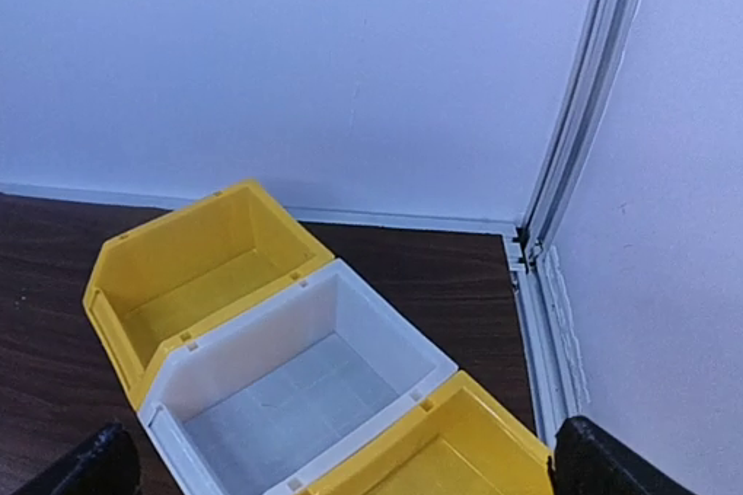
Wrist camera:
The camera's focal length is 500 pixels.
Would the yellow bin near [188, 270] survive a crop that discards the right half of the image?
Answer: yes
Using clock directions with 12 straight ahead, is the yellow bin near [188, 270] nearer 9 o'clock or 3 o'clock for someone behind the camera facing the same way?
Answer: 9 o'clock
